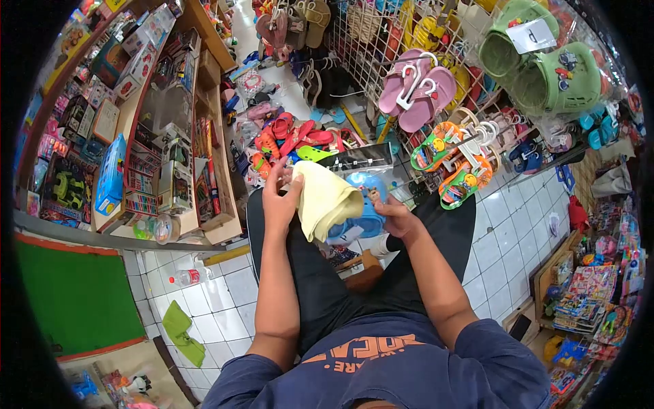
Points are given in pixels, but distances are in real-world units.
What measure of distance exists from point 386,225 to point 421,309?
21.1 centimetres

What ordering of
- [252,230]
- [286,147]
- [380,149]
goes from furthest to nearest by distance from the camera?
[286,147], [252,230], [380,149]

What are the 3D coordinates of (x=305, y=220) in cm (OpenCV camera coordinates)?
(-5.5, 3.6, 39.3)

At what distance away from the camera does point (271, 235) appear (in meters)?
0.395

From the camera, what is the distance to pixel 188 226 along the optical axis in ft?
1.828

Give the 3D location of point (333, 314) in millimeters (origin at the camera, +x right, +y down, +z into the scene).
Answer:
(-3, 252, 417)

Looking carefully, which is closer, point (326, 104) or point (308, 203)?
point (308, 203)

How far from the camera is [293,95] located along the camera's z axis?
1220 mm

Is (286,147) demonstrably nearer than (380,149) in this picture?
No

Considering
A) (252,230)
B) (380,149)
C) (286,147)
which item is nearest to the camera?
(380,149)

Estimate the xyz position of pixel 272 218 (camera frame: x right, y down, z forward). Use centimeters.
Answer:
(-12.2, 3.5, 39.5)

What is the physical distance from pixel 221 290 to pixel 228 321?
0.664ft

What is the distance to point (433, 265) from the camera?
37.6 centimetres

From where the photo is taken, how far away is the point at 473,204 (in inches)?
19.67

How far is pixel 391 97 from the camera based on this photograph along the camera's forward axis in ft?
1.583

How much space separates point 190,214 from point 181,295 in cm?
90.9

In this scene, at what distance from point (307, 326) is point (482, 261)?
1100mm

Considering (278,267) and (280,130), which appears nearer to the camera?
(278,267)

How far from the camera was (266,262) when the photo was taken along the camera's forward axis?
39.1cm

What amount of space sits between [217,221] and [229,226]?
0.062m

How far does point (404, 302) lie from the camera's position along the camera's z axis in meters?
0.420

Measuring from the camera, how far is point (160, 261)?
1035 mm

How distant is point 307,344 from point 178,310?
1.122 metres
